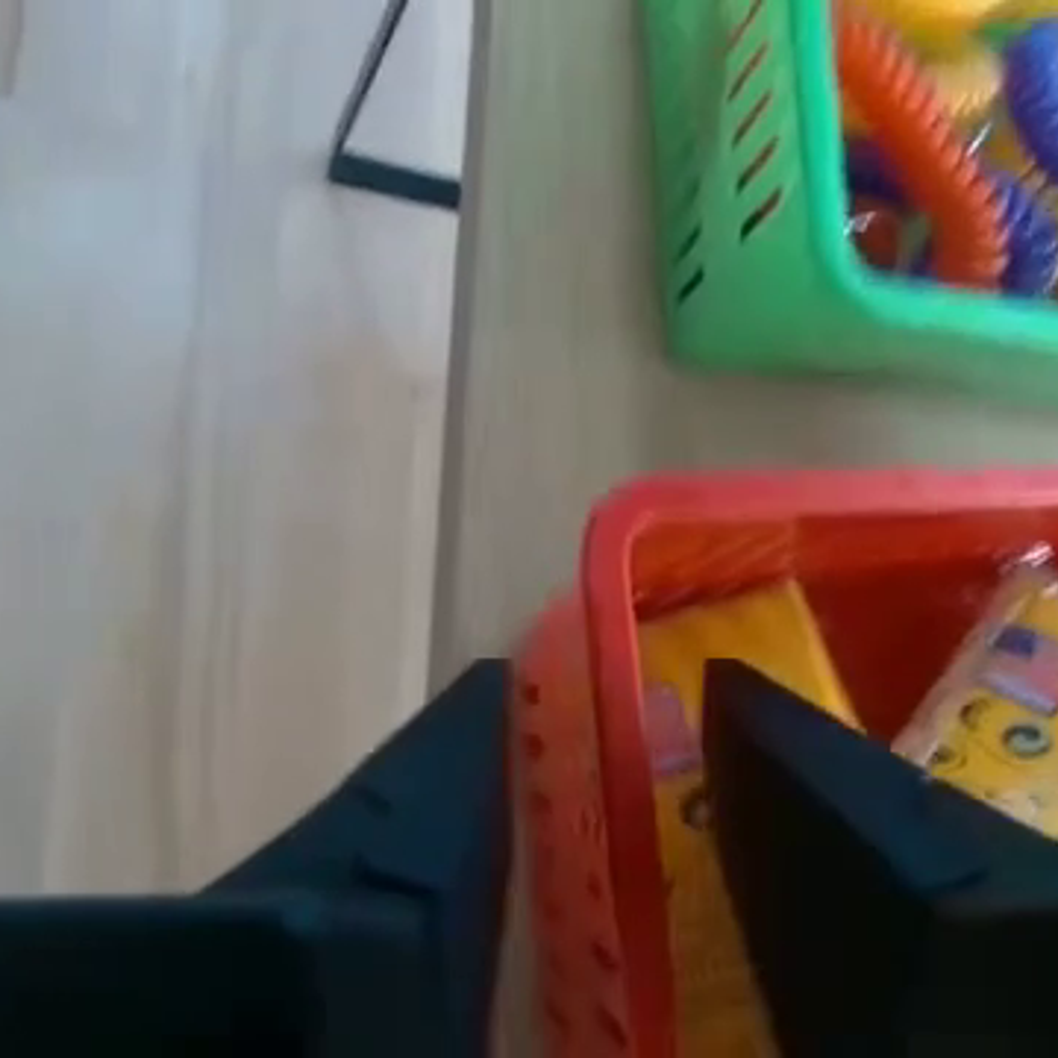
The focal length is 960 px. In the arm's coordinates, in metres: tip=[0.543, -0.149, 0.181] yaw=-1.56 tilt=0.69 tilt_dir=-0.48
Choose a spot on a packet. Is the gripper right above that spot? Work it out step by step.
Packet: pixel (759, 630)
Spot straight below the gripper: (345, 729)
Offset right in the picture ≈ 0.015 m
Offset up in the picture ≈ 0.007 m
Picture right, in the arm's axes = (cos(yaw), sin(yaw)) = (cos(-1.56), sin(-1.56)) = (0.011, -1.000)
Picture up, in the arm's axes = (-sin(yaw), cos(yaw)) = (1.000, 0.011)
Move = offset right × picture right + offset up × picture up = 0.015 × (0.011, -1.000) + 0.007 × (1.000, 0.011) = (0.007, -0.015) m
New position = tip + move = (0.543, -0.149) + (0.007, -0.015) = (0.550, -0.164) m
Distance to move = √(0.007² + (-0.015)²) = 0.017 m
Lined up (within 0.02 m)? 0.017 < 0.02, so yes
